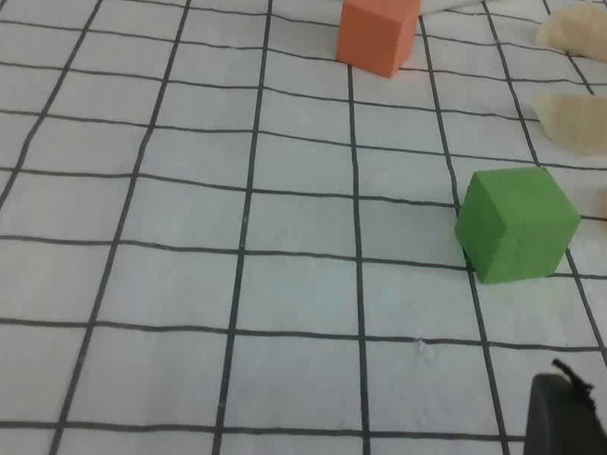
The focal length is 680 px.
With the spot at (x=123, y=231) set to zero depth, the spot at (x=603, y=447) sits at -19.4cm.
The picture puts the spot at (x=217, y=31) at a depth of 40.4cm.
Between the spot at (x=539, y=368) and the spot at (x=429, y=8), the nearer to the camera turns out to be the spot at (x=539, y=368).
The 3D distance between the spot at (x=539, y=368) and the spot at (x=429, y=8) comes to 26.8cm.
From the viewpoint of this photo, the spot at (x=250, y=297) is 26.2cm away.
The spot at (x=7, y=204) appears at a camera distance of 28.6cm.
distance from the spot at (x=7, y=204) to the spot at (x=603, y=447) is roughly 25.6cm
